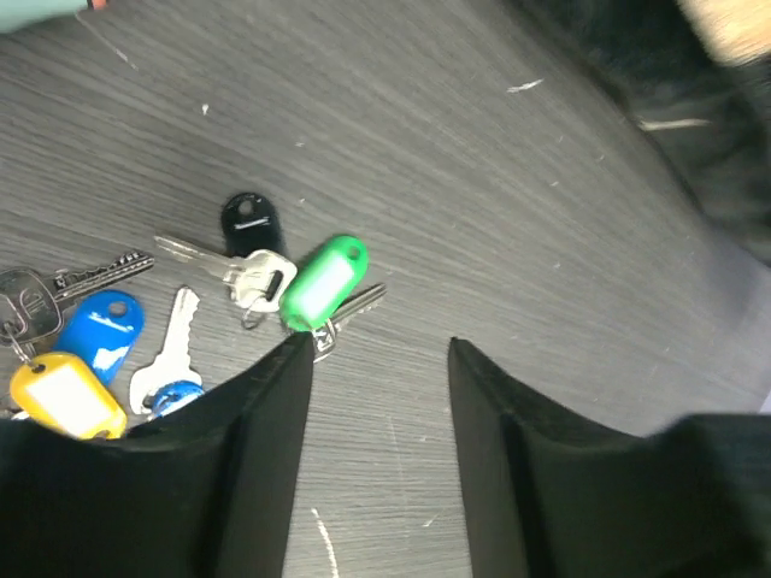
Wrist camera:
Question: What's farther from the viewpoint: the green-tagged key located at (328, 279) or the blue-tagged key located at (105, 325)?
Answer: The green-tagged key.

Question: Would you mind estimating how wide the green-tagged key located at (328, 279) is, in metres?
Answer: Approx. 0.022 metres.

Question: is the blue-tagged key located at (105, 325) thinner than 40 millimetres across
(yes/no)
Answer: Yes.

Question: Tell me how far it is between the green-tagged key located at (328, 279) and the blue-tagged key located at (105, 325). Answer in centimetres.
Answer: Approx. 8.5 centimetres.

